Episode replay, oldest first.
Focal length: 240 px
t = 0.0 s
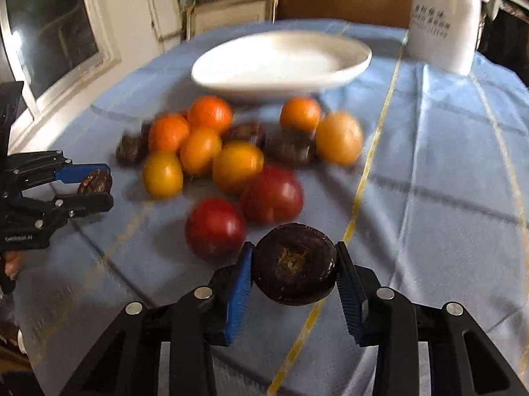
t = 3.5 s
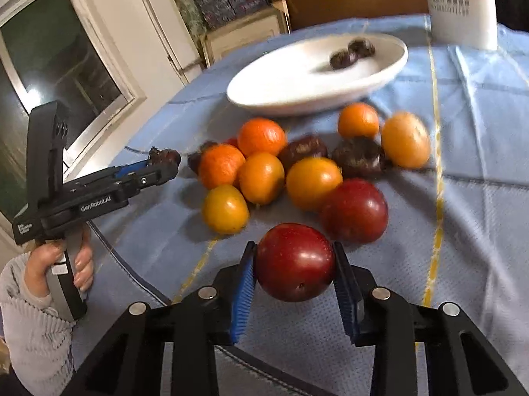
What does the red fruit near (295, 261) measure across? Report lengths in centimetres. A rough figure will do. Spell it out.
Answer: four centimetres
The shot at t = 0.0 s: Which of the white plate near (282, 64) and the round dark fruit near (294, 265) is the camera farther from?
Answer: the white plate
